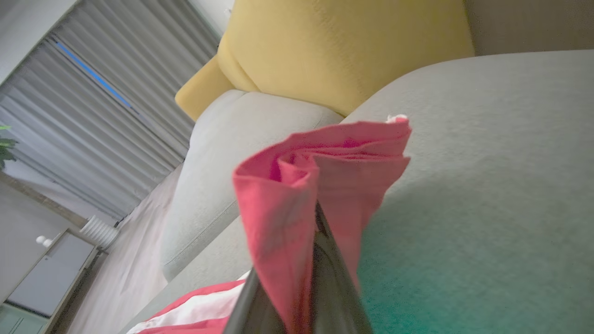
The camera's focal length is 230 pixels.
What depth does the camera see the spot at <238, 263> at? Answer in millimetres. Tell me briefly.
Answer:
From the viewpoint of this photo, the spot at <238, 263> is 252mm away.
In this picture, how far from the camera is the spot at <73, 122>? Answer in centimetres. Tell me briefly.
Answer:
From where the picture was taken, the spot at <73, 122> is about 273.9cm away.
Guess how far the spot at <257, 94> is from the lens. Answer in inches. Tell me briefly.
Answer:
The z-distance from the camera to the spot at <257, 94> is 43.1in.
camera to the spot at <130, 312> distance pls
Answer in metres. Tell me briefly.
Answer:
The spot at <130, 312> lies at roughly 1.219m from the camera.
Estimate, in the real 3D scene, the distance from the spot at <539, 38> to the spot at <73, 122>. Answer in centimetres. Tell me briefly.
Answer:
distance from the spot at <539, 38> to the spot at <73, 122> is roughly 403.1cm
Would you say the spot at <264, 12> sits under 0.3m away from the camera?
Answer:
No
